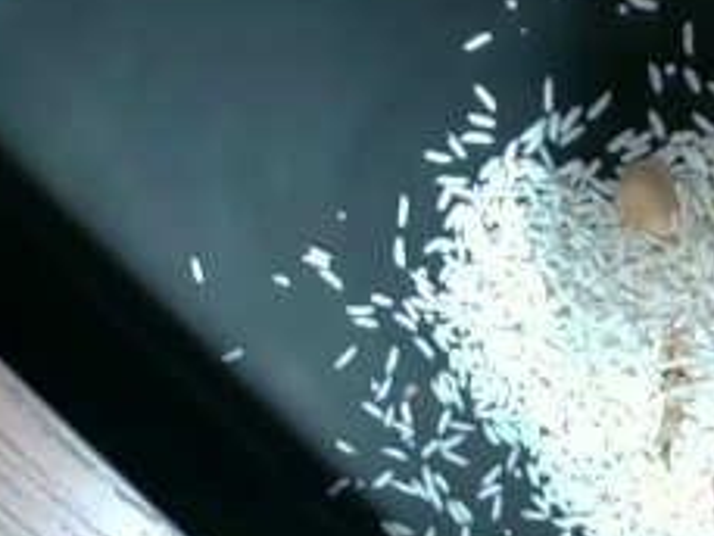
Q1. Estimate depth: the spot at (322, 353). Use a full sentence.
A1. The spot at (322, 353) sits 23.6 centimeters from the camera.

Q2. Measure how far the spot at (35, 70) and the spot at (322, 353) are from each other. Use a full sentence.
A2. Measured point to point, the spot at (35, 70) and the spot at (322, 353) are 9.1 centimeters apart.

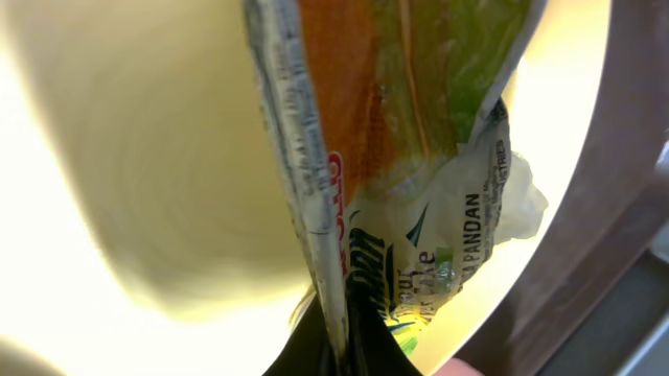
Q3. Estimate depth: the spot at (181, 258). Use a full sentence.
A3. The spot at (181, 258) sits 8.4 centimeters from the camera.

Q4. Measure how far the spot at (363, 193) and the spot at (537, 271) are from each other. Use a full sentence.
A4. Measured point to point, the spot at (363, 193) and the spot at (537, 271) are 13.8 centimeters apart.

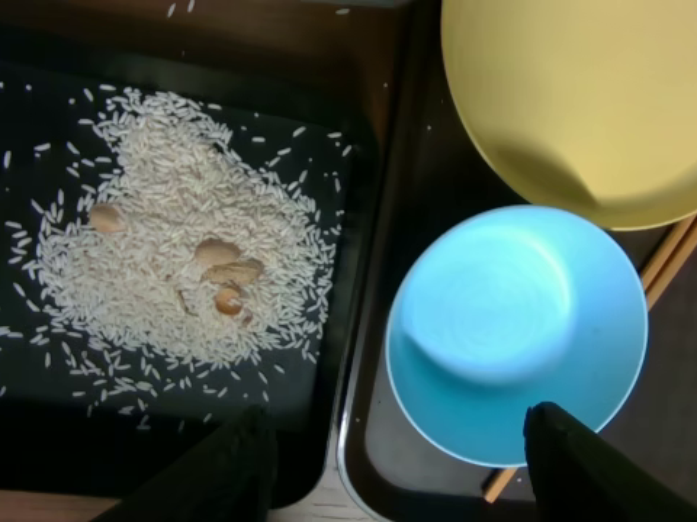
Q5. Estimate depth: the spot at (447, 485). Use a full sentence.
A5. The spot at (447, 485) sits 25.9 centimeters from the camera.

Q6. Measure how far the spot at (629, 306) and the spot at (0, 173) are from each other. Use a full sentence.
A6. Measured point to point, the spot at (629, 306) and the spot at (0, 173) are 29.2 centimeters apart.

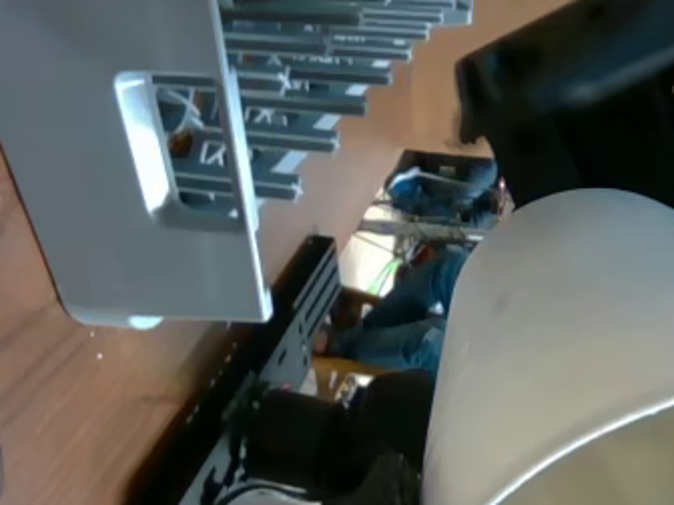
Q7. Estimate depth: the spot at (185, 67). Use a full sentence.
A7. The spot at (185, 67) sits 22.8 centimeters from the camera.

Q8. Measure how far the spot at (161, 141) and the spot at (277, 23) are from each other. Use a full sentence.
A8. Measured point to point, the spot at (161, 141) and the spot at (277, 23) are 18.1 centimeters apart.

